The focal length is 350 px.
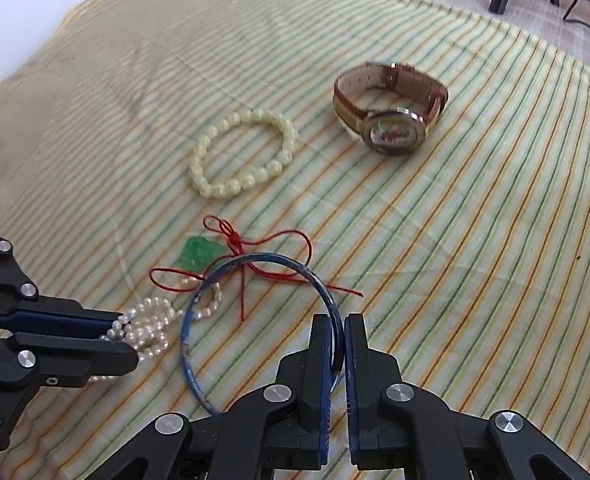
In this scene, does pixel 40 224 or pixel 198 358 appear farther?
pixel 40 224

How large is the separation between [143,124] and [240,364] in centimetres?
16.6

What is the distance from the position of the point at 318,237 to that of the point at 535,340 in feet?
0.348

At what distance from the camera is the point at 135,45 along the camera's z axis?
0.872ft

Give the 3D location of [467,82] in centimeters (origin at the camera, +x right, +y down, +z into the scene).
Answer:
(11.1, -10.5, 19.4)

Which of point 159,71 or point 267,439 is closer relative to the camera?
point 267,439

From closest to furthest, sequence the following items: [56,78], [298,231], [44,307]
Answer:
[44,307], [298,231], [56,78]

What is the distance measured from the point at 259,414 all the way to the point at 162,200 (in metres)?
0.137

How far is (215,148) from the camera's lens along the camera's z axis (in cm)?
18.8

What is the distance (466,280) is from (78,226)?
207mm

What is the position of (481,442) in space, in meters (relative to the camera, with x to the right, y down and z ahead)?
(0.040, 0.045, 0.060)

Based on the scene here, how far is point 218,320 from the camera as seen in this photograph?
0.143 m

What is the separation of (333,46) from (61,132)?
219mm

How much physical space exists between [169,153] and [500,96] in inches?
8.30

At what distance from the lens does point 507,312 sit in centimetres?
12.5

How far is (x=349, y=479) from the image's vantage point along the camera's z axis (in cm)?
10.7

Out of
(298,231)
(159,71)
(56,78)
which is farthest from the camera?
(56,78)

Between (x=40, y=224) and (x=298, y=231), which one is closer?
(x=298, y=231)

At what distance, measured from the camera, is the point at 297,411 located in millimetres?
77

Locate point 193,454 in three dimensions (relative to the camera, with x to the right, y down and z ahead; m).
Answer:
(-0.024, 0.047, 0.065)

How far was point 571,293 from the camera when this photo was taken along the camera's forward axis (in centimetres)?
12.2

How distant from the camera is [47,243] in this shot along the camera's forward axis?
0.177 m

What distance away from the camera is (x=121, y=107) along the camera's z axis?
0.223 meters
